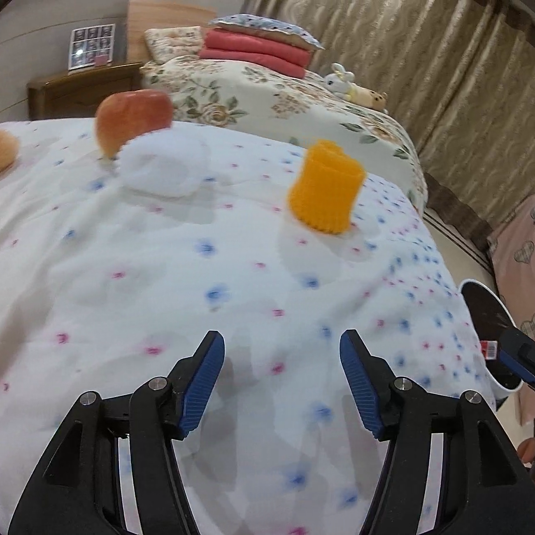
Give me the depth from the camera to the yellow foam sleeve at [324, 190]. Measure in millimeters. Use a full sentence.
The yellow foam sleeve at [324, 190] is at a depth of 203 mm.
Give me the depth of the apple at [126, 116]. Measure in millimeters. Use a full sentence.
The apple at [126, 116] is at a depth of 176 mm.
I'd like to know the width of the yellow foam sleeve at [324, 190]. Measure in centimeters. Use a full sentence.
Width-wise, the yellow foam sleeve at [324, 190] comes in at 5 cm.
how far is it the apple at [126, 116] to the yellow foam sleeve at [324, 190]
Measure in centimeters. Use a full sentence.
The actual distance between the apple at [126, 116] and the yellow foam sleeve at [324, 190] is close to 20 cm.
